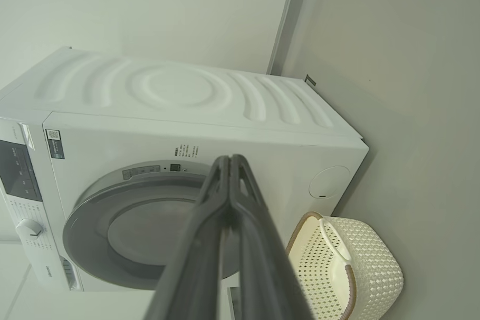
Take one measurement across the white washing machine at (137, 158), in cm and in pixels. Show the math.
Actual size: about 80.3 cm
Edges: (7, 204), (317, 95)
Size in the image = sqrt((317 - 7)^2 + (204 - 95)^2) = 329 px
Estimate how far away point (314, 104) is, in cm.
73.8
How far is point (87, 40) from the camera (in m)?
0.960
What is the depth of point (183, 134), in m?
0.499
